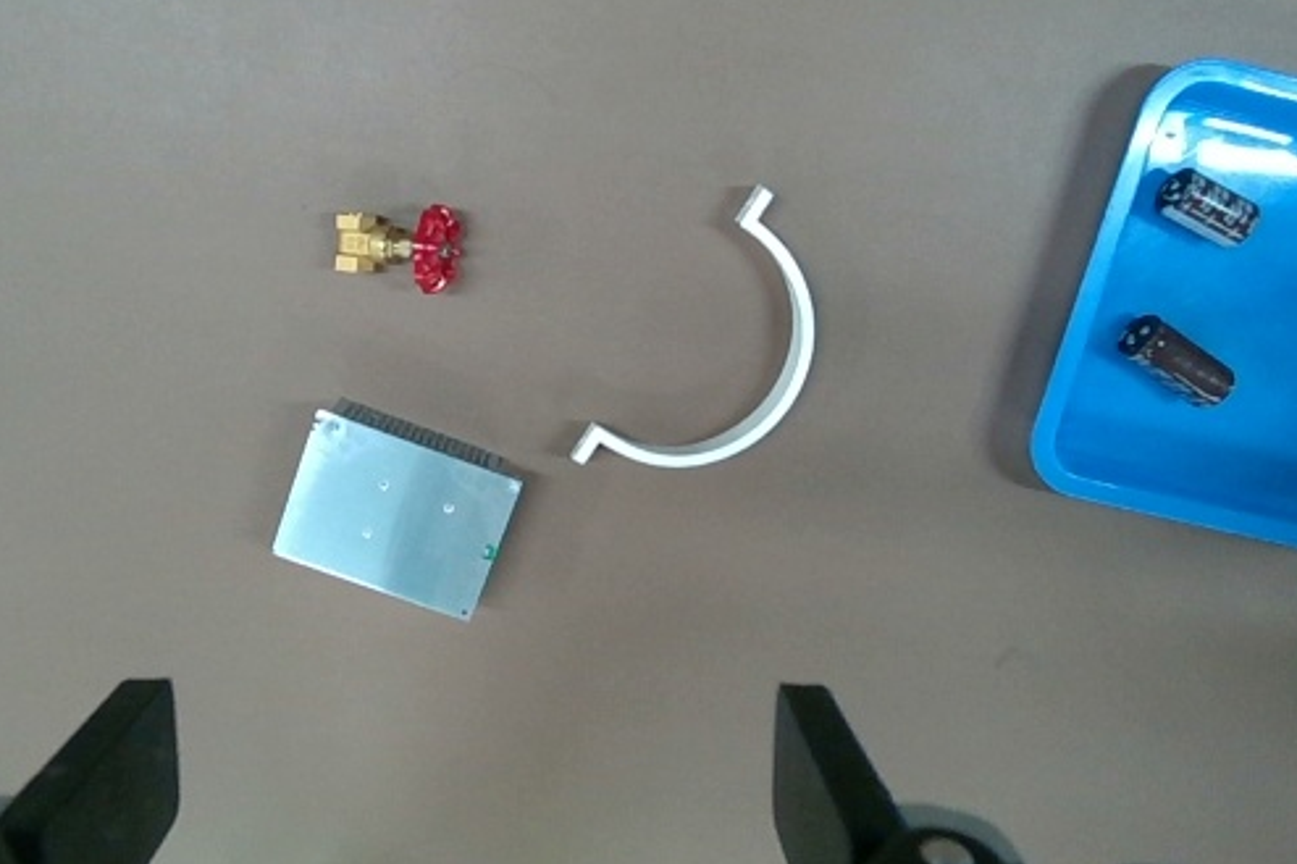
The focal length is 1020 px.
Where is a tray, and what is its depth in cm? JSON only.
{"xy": [1269, 463], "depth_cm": 63.6}
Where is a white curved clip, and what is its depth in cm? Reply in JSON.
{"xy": [731, 442], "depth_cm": 62.4}
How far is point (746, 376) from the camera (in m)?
0.64
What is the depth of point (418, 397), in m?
0.64
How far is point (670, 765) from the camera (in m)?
0.69
